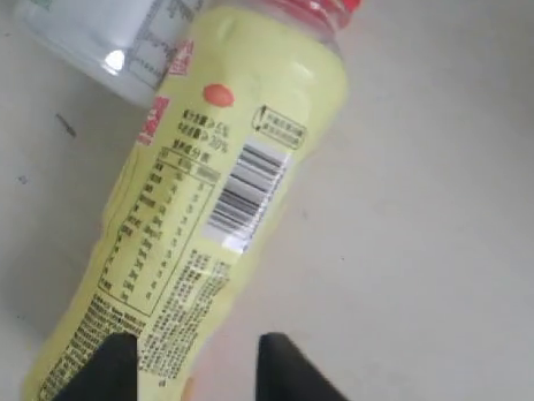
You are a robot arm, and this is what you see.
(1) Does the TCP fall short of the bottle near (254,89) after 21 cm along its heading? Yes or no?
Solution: no
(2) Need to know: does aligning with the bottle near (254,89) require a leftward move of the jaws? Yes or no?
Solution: no
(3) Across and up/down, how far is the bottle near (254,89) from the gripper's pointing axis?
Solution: right 1.9 cm and up 4.8 cm
